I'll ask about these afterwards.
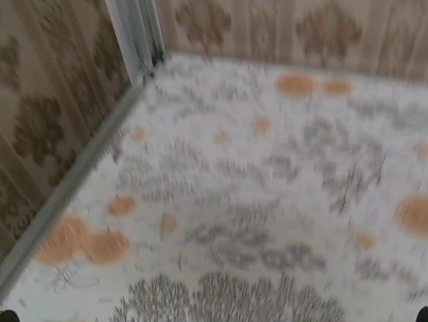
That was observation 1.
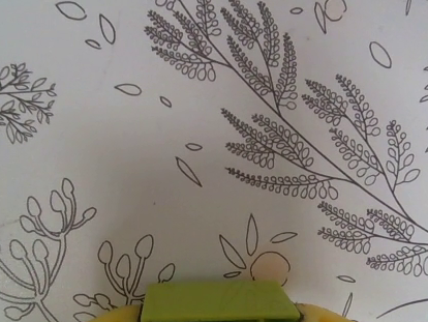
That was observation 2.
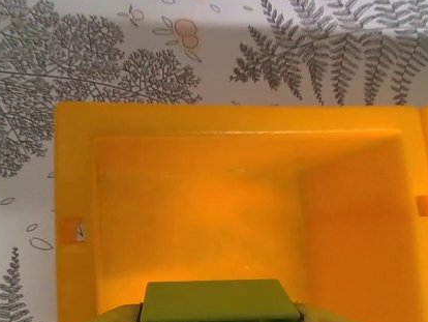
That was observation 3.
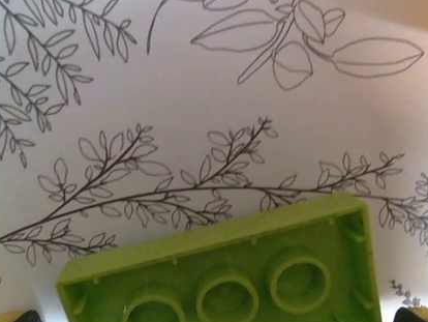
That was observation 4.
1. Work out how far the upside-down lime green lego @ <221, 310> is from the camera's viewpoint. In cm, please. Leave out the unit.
8.9
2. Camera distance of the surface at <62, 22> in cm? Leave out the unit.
8.1
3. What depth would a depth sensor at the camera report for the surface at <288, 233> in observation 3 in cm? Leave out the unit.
19.8
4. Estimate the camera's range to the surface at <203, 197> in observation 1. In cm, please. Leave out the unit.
33.2
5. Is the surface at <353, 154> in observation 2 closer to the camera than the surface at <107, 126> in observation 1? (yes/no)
yes
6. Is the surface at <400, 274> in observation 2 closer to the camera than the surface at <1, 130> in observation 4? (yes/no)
no
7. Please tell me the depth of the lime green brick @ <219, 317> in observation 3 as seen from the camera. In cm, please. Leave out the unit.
7.5
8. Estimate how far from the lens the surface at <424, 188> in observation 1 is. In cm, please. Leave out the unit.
31.7
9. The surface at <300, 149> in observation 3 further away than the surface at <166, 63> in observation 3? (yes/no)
no
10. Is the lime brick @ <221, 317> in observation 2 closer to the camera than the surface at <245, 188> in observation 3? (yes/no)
yes
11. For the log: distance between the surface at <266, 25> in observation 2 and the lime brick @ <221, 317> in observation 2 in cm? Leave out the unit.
6.8
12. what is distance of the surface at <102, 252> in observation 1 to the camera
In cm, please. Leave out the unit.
30.6
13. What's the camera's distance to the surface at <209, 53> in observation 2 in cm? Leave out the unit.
9.8
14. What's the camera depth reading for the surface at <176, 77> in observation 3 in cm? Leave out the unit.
20.4
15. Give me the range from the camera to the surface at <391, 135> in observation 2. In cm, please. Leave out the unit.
10.5
